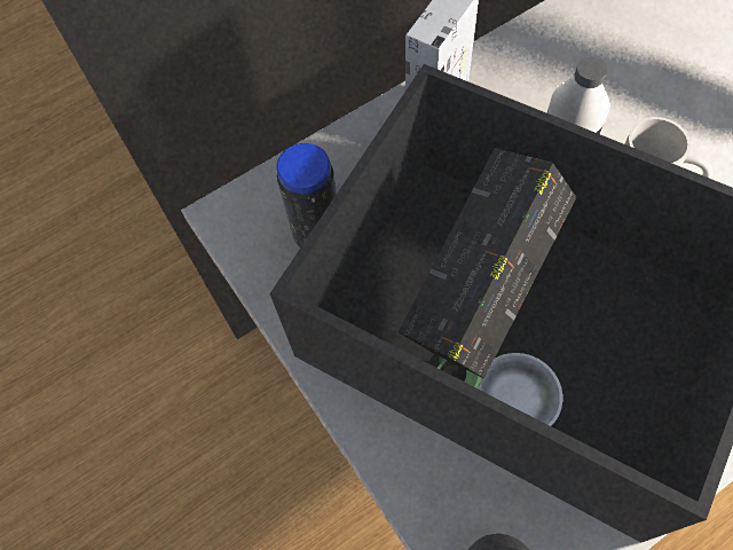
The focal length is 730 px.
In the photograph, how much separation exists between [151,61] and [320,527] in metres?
1.01

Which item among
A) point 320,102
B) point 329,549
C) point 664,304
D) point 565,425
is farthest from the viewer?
point 329,549

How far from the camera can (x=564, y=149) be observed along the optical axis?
75.0 centimetres

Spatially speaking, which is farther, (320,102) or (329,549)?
(329,549)

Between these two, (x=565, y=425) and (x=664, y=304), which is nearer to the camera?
(x=565, y=425)

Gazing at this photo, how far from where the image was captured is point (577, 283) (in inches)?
32.80

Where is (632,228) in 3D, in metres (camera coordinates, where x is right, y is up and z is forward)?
(0.291, 0.051, 0.801)

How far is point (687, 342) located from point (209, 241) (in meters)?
0.56

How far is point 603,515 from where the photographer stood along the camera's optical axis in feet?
2.30

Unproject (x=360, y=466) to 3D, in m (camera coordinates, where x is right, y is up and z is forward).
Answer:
(-0.007, -0.199, 0.758)

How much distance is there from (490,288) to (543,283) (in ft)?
0.57

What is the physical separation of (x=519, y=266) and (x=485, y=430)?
0.527 ft

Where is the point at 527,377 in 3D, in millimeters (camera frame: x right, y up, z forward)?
(172, -110, 783)

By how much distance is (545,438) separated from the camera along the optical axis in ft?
1.96

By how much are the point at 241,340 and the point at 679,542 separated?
1.03 metres

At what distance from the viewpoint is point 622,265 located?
0.84 m

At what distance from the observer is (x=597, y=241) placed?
0.85 m

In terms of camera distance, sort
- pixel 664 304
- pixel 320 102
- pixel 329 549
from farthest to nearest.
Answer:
pixel 329 549 → pixel 320 102 → pixel 664 304

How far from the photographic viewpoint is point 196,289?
1.78 meters

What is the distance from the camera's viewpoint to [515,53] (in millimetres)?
986

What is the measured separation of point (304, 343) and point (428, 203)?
0.833 ft

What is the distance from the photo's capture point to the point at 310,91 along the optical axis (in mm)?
1173
